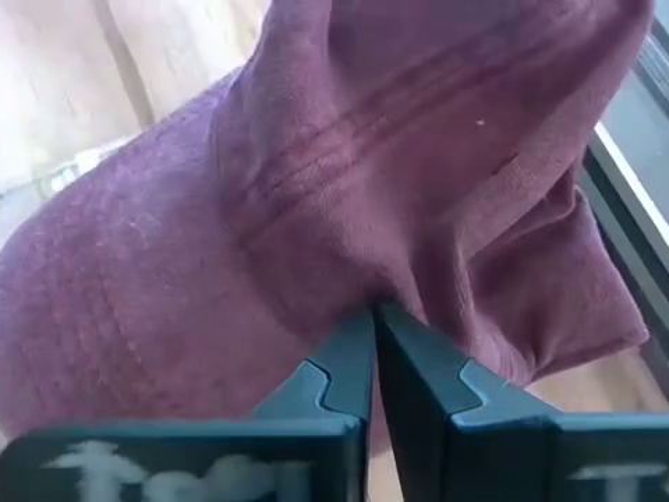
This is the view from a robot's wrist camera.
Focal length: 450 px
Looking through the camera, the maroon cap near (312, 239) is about 102 mm away.
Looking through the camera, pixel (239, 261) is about 113 mm away.
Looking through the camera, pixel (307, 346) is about 112 mm away.
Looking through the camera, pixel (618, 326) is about 135 mm away.
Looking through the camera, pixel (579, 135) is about 115 mm away.
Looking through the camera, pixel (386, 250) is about 105 mm away.
